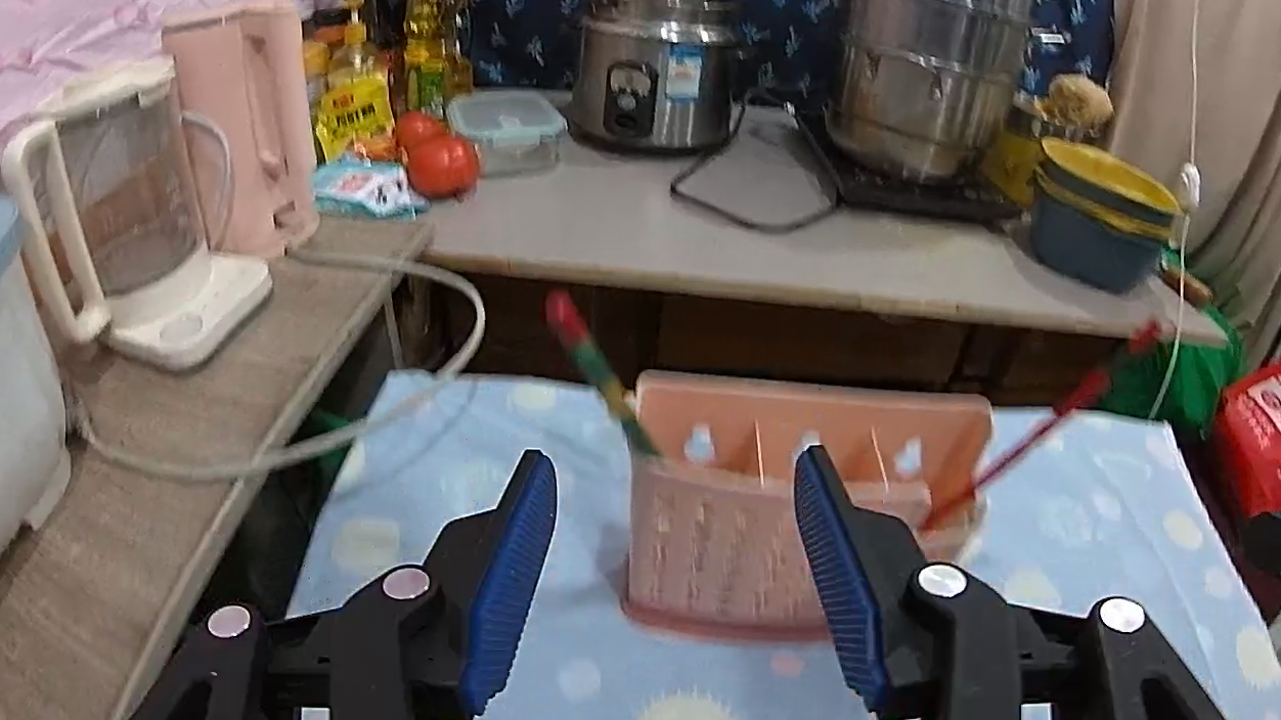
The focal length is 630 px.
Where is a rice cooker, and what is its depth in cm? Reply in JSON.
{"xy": [657, 63], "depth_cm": 80.2}
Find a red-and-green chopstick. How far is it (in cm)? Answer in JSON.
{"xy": [593, 370], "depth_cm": 22.3}
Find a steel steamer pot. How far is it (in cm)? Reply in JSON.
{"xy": [928, 63], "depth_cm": 69.9}
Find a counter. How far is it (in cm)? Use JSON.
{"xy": [774, 245], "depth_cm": 70.2}
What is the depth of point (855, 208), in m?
0.820
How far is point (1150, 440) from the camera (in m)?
0.495
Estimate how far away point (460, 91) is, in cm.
89.9
